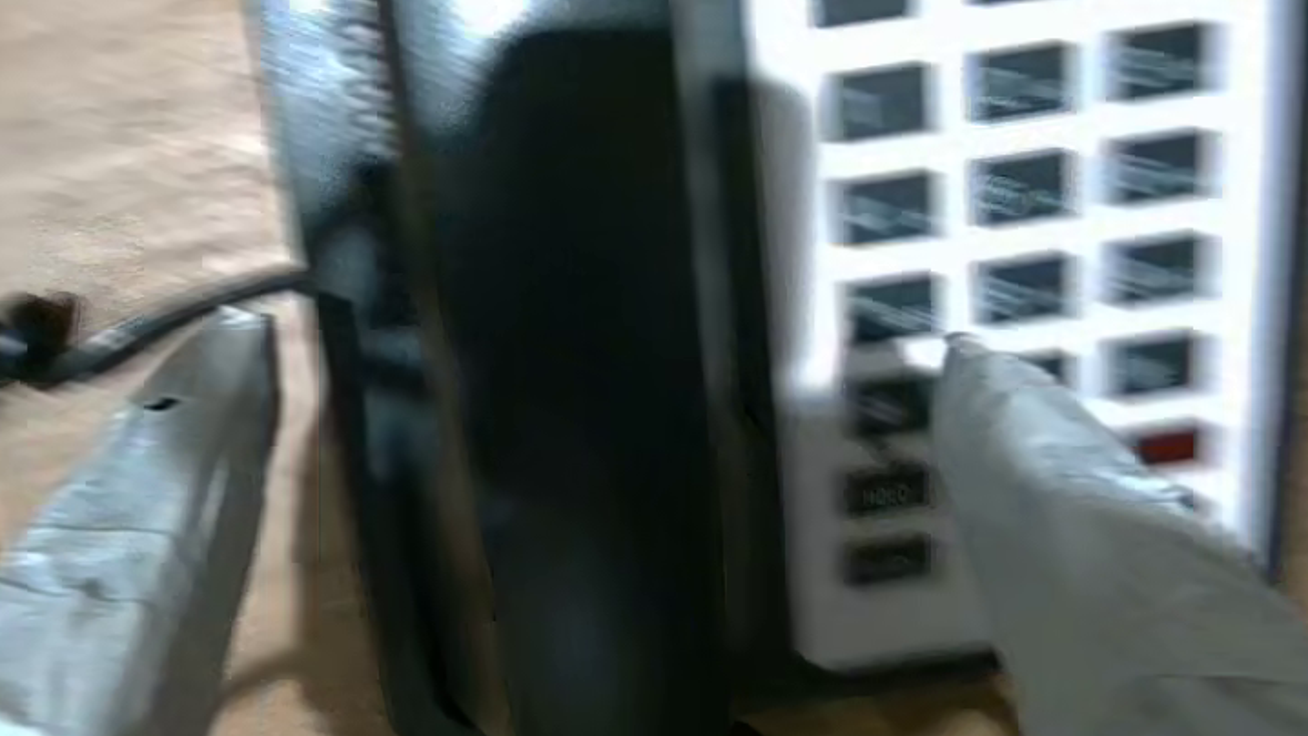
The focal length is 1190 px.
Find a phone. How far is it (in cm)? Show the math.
Position in the image: (789, 44)
Opposite edges: (310, 263), (1297, 263)
Span in the image = 1297 - 310 = 987 px
Real span ~ 16.4 cm
Distance = focal length * real span / span in the image = 1190 * 16.4 / 987 = 19.8 cm
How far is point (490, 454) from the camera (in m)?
0.172
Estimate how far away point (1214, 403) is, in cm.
20.1
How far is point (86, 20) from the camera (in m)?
0.212
